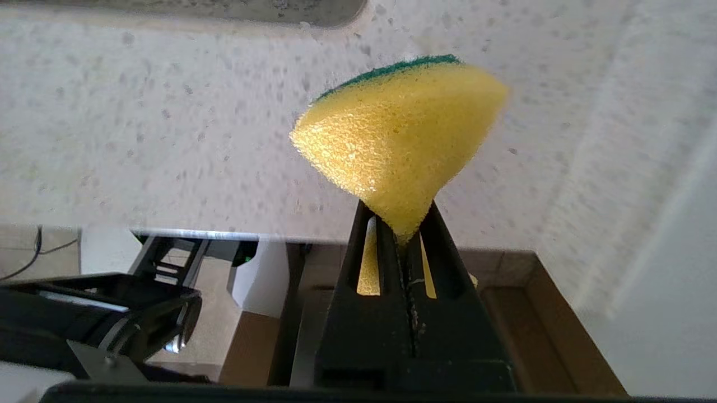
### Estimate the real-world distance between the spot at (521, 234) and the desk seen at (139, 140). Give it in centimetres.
19.3

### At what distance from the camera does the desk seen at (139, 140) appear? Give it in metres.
0.163

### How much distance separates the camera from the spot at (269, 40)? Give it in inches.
5.6

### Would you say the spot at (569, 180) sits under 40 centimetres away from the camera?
yes

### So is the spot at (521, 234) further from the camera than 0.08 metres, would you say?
yes

